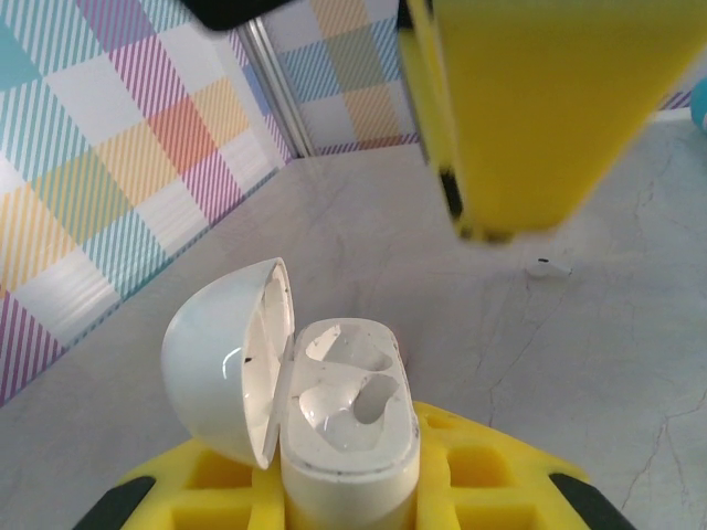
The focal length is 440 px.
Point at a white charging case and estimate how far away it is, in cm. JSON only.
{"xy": [327, 394], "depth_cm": 7.0}
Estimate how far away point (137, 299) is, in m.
0.534
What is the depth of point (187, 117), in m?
0.648
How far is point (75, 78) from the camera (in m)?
0.520
